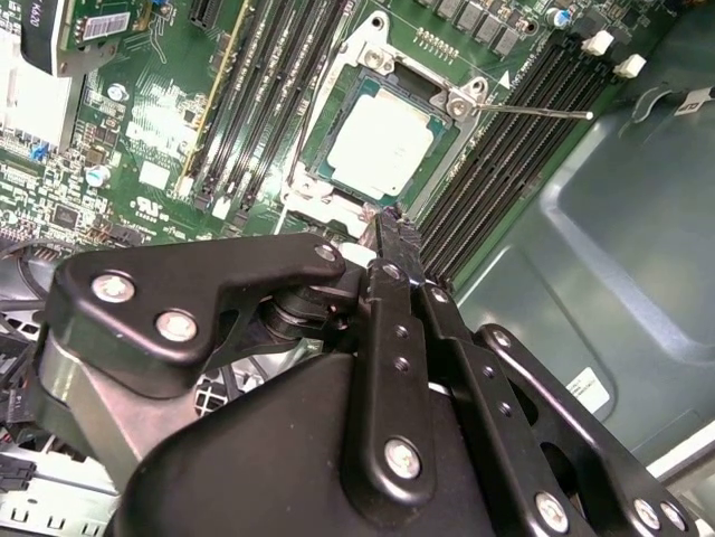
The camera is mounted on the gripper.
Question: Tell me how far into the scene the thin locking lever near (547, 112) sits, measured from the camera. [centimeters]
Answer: 16.5

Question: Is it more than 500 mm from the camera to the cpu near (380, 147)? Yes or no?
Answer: no

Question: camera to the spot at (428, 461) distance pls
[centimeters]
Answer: 6.5

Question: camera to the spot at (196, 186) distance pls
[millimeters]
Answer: 216

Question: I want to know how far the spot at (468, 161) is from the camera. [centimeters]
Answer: 22.9

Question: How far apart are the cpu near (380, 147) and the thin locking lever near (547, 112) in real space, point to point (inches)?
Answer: 3.1

